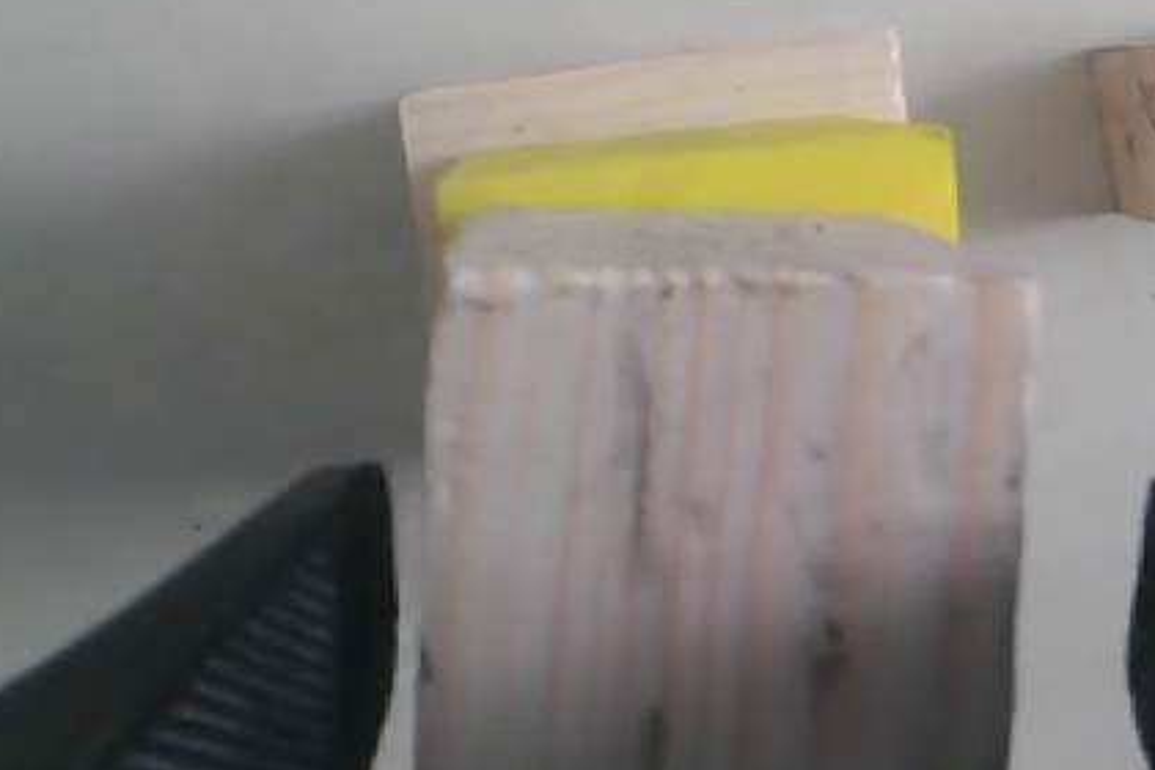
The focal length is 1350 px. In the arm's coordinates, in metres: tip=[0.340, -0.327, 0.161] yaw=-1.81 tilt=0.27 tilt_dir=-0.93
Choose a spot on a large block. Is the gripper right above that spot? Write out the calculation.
Large block: pixel (611, 540)
Spot straight below the gripper: (785, 571)
Offset right in the picture ≈ -0.016 m
Offset up in the picture ≈ 0.008 m
Picture right, in the arm's axes = (cos(yaw), sin(yaw)) = (cos(-1.81), sin(-1.81)) = (-0.237, -0.972)
Picture up, in the arm's axes = (-sin(yaw), cos(yaw)) = (0.972, -0.237)
Move = offset right * picture right + offset up * picture up = -0.016 * (-0.237, -0.972) + 0.008 * (0.972, -0.237) = (0.012, 0.014) m
New position = tip + move = (0.340, -0.327) + (0.012, 0.014) = (0.352, -0.313) m
Distance to move = sqrt(0.012^2 + 0.014^2) = 0.018 m
Lined up (within 0.02 m)? 0.018 < 0.02, so yes
